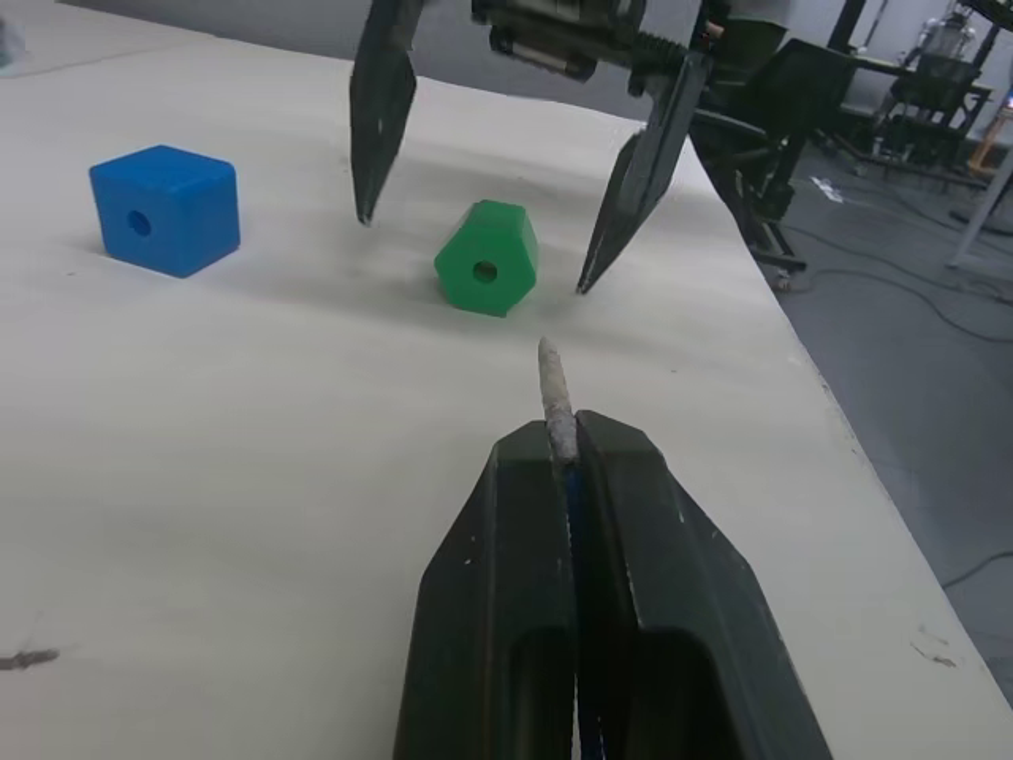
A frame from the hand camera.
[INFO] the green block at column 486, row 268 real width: 2.9 cm
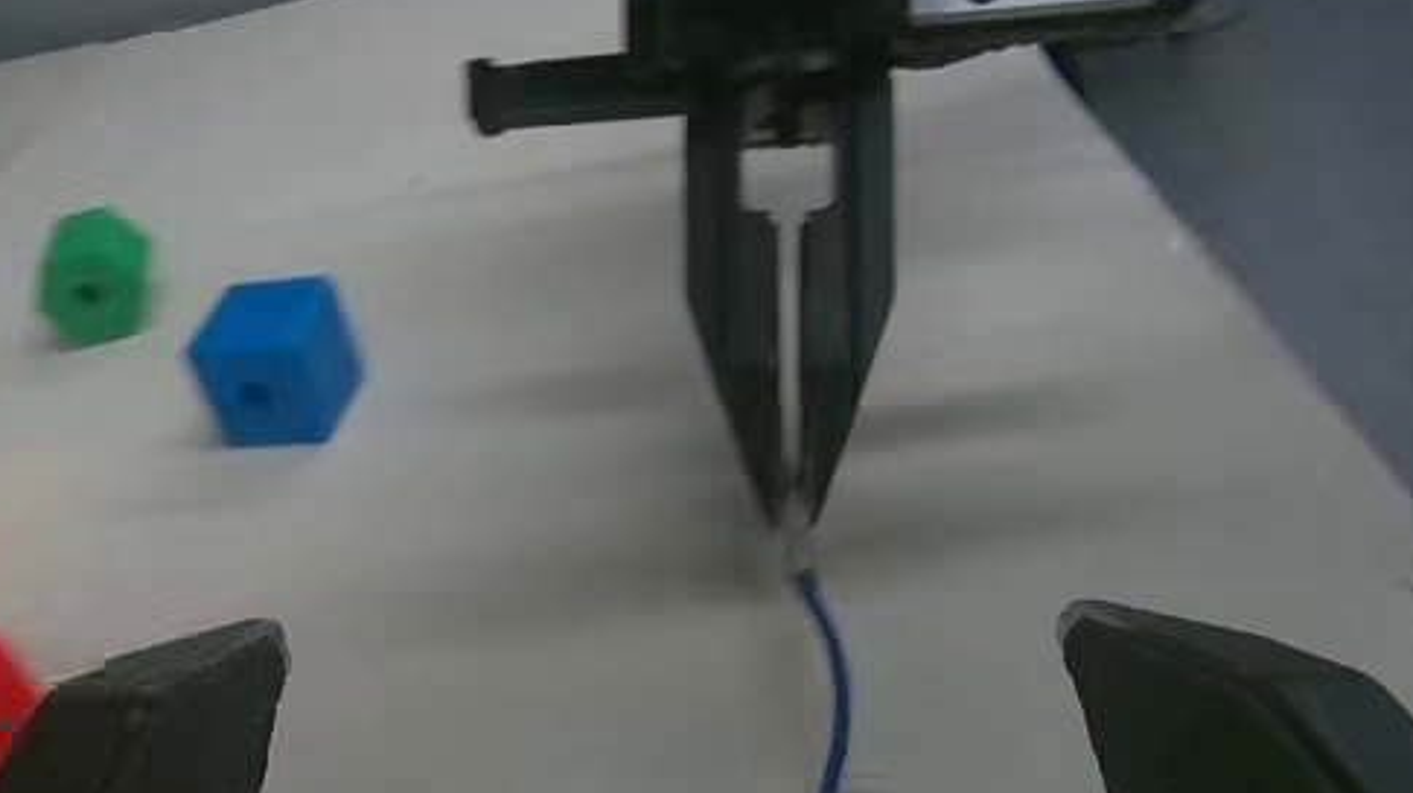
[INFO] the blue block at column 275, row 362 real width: 3.8 cm
